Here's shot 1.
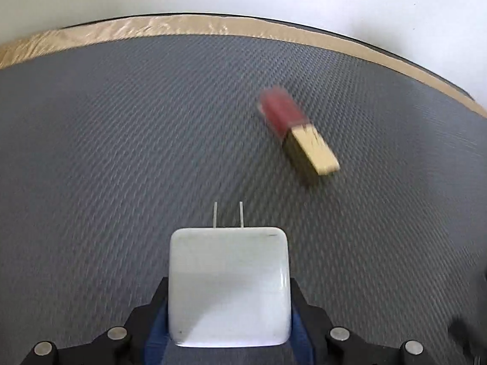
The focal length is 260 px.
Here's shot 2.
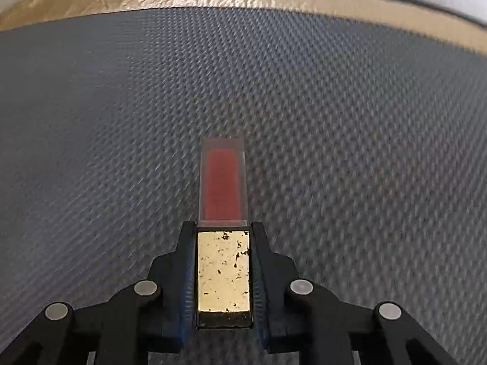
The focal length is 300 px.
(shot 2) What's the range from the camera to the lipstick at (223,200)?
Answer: 11 cm
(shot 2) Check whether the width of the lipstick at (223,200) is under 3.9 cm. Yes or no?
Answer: yes
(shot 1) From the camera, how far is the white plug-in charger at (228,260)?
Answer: 10 cm
